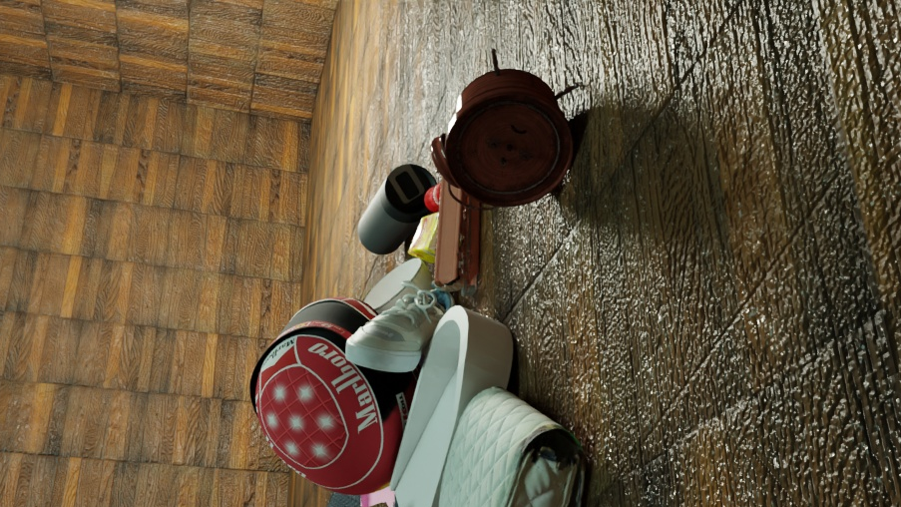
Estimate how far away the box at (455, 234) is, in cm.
114.2
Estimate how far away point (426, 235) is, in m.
1.212
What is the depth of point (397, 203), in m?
1.430
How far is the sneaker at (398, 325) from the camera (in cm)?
110.8
